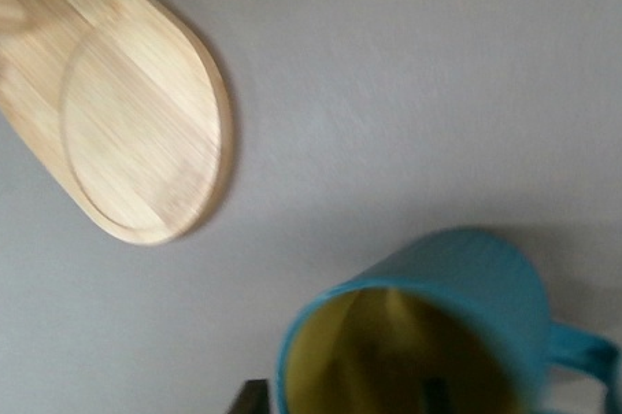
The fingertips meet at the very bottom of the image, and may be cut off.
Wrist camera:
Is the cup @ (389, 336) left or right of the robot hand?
right
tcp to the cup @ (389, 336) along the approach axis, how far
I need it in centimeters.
7.6 cm
